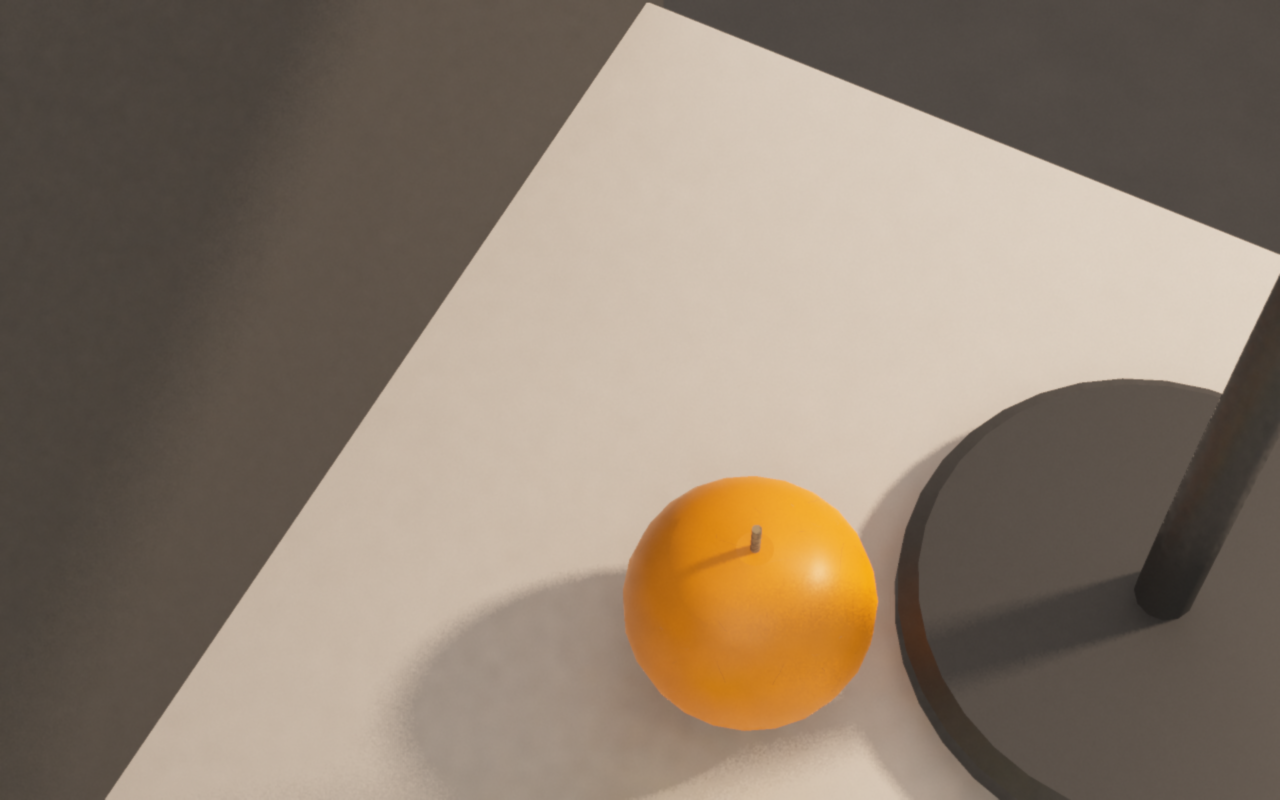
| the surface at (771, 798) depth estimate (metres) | 0.57 |
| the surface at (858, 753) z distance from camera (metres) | 0.57 |
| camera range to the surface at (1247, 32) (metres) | 1.65 |
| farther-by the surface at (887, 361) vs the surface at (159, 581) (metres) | 0.09 |
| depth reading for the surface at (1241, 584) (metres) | 0.58 |
